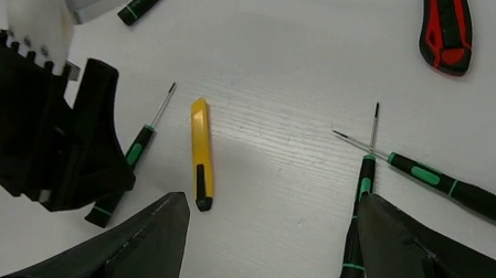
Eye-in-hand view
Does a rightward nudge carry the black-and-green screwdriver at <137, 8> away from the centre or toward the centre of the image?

Toward the centre.

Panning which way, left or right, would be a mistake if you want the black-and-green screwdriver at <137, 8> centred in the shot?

Right.

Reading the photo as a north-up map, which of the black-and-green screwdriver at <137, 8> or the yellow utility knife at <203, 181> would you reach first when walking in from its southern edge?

The yellow utility knife.

